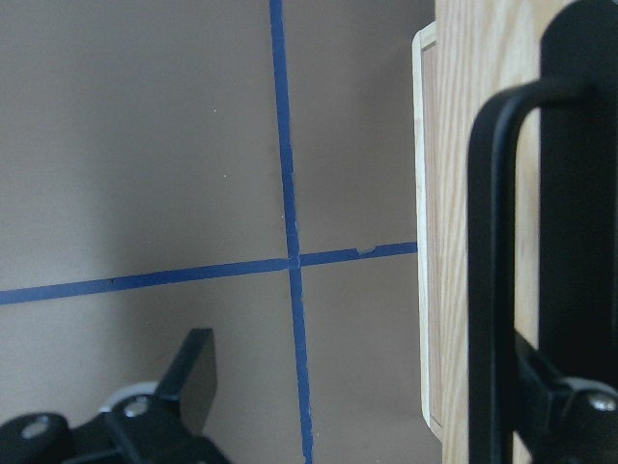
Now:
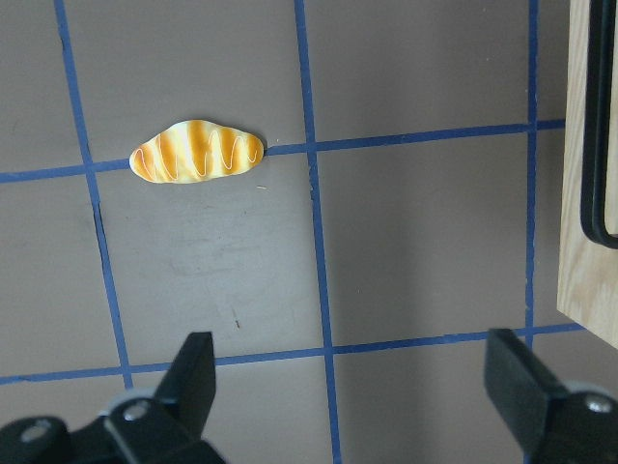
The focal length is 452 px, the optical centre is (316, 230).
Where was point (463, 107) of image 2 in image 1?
[196, 239]
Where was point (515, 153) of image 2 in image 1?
[274, 297]
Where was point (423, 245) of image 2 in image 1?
hidden
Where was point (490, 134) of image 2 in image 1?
[237, 274]
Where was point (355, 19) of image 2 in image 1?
[20, 117]
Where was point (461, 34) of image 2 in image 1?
[185, 142]
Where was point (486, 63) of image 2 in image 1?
[224, 181]
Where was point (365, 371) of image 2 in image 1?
out of view
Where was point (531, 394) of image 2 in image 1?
on the gripper
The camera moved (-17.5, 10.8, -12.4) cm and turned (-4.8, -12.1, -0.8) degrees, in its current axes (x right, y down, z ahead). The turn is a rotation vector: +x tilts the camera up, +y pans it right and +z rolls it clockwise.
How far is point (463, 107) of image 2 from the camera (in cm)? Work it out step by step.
In image 1: (196, 239)
Lens distortion: small
Without the rotation = (196, 239) rotated by (4.8, 12.1, 0.8) degrees = (294, 200)
Parallax in x = 294 - 463 = -169 px
Pixels from centre = 294 - 316 = -22 px
Depth = (focal length × move right - pixels from centre × move ahead) / parallax = (452 × (-17.5) - (-22) × (-12.4)) / (-169) = (-7910 - 272.8) / (-169) = -8182.8 / (-169) = 48.4 cm
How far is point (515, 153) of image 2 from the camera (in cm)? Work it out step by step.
In image 1: (274, 297)
Lens distortion: small
Without the rotation = (274, 297) rotated by (4.8, 12.1, 0.8) degrees = (369, 259)
Parallax in x = 369 - 515 = -146 px
Pixels from centre = 369 - 316 = 53 px
Depth = (focal length × move right - pixels from centre × move ahead) / parallax = (452 × (-17.5) - 53 × (-12.4)) / (-146) = (-7910 - (-657.2)) / (-146) = -7252.8 / (-146) = 49.7 cm
